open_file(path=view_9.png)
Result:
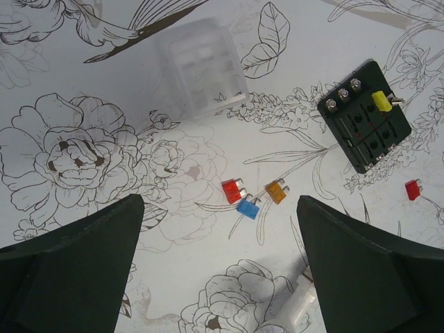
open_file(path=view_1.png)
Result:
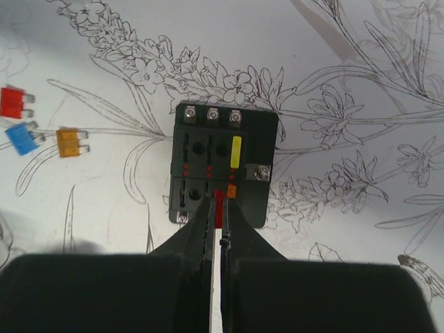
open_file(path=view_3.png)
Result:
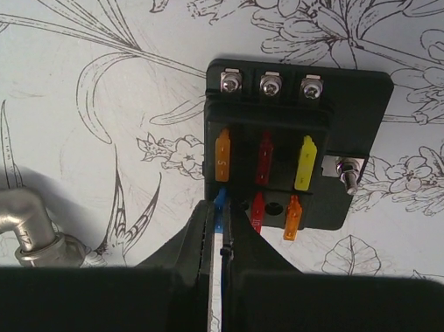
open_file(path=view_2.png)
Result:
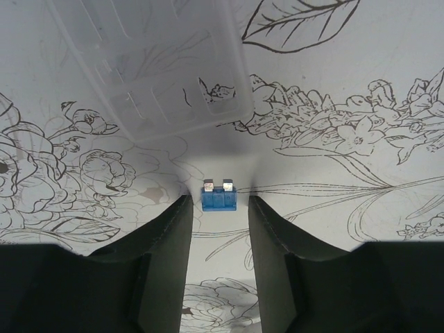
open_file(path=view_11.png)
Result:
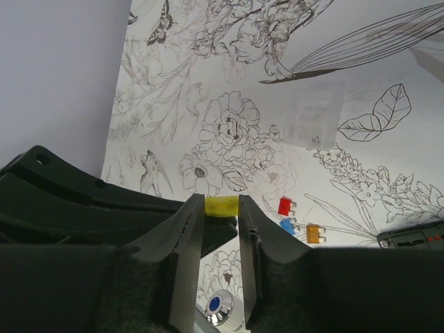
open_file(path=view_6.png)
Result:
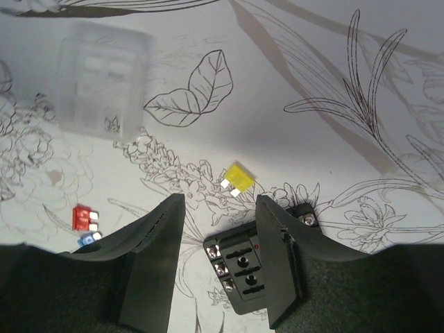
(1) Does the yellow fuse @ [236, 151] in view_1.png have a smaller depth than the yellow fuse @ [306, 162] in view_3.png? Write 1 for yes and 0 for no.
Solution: 0
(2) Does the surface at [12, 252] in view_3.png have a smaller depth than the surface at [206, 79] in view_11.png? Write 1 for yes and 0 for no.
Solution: 1
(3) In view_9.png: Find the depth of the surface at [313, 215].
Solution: Roughly 123 mm
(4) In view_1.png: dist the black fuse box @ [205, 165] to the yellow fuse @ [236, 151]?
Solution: Roughly 23 mm
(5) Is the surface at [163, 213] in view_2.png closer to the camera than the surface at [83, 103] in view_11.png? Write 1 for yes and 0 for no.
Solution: 1
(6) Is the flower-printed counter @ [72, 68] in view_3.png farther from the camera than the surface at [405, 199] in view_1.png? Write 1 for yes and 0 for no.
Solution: 0
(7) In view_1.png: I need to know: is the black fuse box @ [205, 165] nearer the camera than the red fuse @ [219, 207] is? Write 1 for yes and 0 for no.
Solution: 0
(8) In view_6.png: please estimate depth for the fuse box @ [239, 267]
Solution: Roughly 189 mm
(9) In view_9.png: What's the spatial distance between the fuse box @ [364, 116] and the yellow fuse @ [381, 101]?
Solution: Roughly 18 mm
